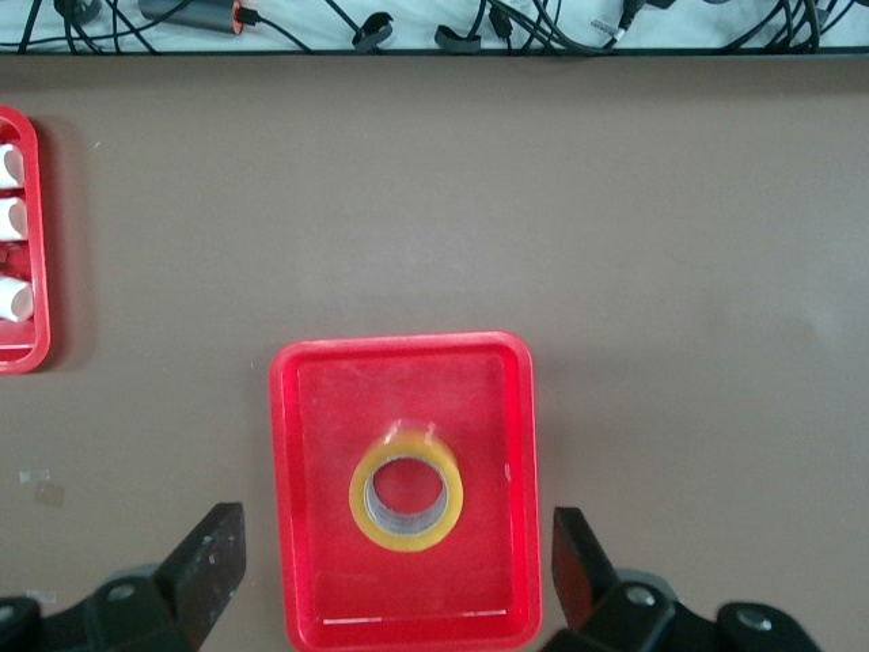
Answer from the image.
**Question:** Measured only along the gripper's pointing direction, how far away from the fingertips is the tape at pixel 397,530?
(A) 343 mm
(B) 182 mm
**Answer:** A

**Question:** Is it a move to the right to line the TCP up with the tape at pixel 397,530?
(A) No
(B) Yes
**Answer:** A

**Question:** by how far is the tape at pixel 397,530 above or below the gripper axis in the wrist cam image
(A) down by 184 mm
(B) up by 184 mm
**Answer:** A

